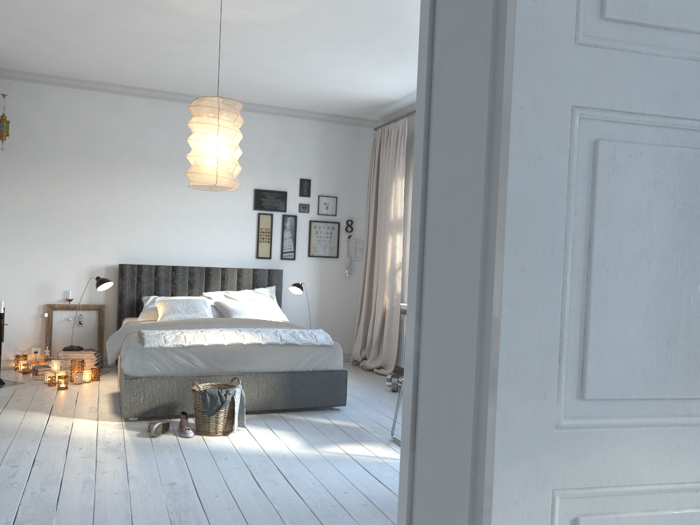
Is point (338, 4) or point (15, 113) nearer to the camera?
point (338, 4)

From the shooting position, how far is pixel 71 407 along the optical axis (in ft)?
14.8

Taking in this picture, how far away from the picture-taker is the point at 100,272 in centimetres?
609

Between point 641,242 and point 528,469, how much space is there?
1.58 feet

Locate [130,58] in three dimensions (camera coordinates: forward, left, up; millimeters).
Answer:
(5162, 1872, 1833)

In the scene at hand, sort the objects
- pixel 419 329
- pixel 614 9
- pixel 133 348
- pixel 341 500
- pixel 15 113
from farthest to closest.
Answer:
pixel 15 113
pixel 133 348
pixel 341 500
pixel 419 329
pixel 614 9

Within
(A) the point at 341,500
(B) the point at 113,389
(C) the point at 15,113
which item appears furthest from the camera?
(C) the point at 15,113

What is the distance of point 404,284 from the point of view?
6.50 m

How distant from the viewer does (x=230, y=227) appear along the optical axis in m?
6.56

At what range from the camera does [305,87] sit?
19.1 ft

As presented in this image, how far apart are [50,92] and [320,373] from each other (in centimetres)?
386

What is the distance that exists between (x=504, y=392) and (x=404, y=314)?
16.7 ft

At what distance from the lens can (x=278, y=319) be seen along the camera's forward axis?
6.29 m

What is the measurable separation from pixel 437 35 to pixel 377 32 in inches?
126

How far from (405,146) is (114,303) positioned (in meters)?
3.35

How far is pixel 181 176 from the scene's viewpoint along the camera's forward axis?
20.8 ft

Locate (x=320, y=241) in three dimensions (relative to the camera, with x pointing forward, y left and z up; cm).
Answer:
(694, 33, 37)

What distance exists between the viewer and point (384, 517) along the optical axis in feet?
9.22

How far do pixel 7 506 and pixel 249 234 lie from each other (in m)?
4.19

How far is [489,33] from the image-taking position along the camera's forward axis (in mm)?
1169

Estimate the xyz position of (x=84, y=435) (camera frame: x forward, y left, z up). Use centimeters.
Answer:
(385, 169, -103)
